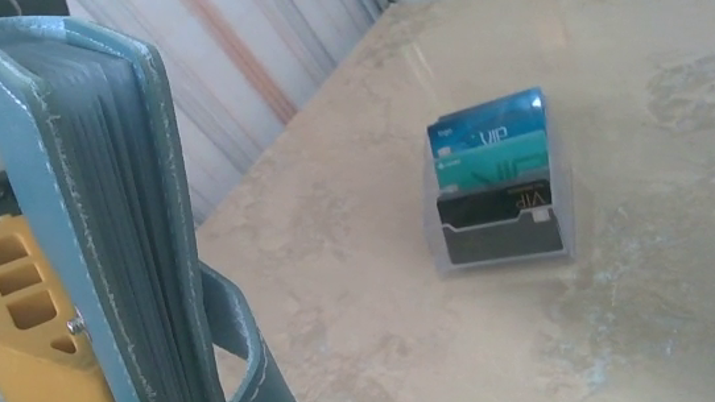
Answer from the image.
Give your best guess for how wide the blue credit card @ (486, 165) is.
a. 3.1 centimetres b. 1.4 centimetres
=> a
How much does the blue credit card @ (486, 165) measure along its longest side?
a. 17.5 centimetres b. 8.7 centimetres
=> b
